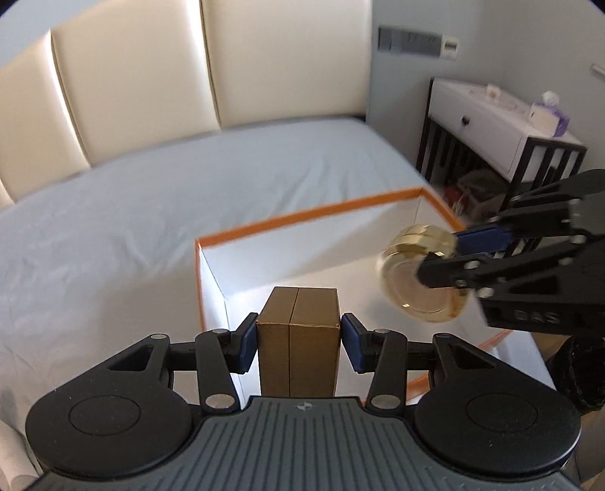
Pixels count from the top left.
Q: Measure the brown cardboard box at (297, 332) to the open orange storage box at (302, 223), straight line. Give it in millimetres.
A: 213 millimetres
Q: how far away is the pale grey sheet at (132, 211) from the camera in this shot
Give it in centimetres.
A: 54.6 centimetres
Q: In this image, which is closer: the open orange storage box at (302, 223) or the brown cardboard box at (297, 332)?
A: The brown cardboard box
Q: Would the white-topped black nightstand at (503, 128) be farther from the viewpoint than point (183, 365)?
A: Yes
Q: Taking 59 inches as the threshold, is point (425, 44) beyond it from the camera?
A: No
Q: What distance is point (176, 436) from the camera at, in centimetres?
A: 4.5 centimetres
